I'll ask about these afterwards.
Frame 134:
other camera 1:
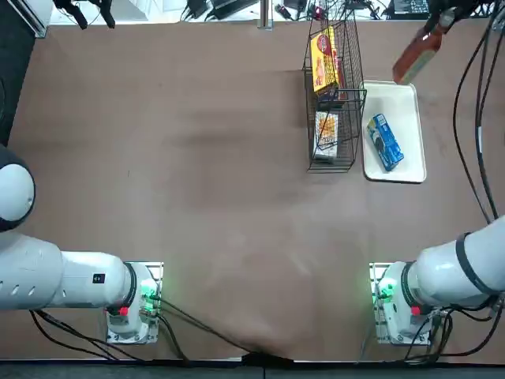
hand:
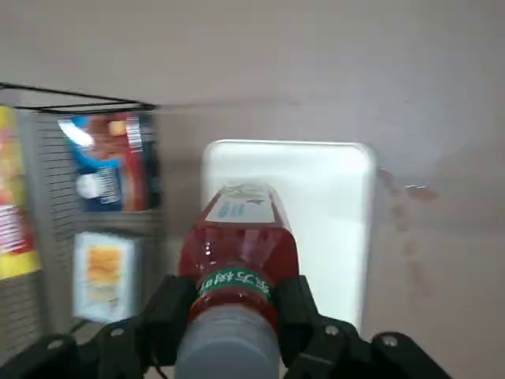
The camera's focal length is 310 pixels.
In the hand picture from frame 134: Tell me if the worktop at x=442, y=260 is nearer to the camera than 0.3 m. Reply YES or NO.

NO.

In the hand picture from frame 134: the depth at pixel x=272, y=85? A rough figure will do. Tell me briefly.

Somewhere near 0.47 m.

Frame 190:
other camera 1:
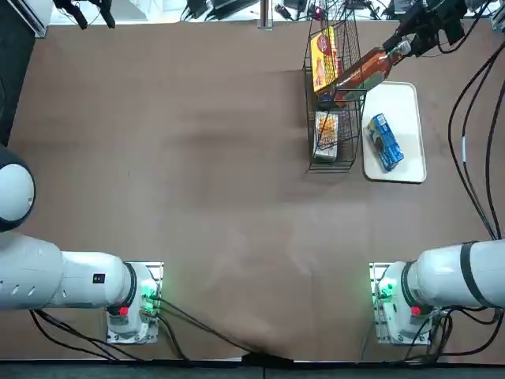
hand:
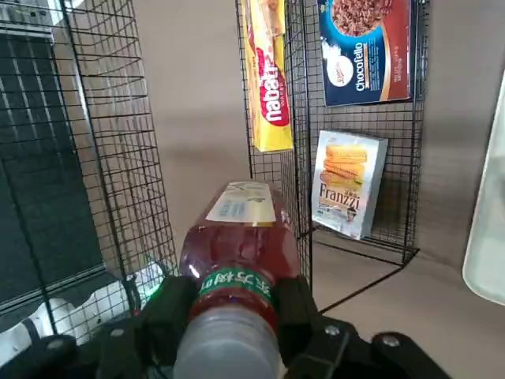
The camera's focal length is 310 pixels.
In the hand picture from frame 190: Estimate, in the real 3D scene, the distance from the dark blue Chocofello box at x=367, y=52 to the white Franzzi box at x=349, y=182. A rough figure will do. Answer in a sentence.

I'd say 0.18 m.

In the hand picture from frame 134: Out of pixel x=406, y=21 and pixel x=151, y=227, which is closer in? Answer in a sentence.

Pretty sure it's pixel x=406, y=21.

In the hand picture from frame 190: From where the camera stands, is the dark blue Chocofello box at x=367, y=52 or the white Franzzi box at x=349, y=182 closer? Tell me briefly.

The dark blue Chocofello box, it seems.

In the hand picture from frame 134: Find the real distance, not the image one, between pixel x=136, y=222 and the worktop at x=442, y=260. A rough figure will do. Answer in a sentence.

I'd say 0.51 m.

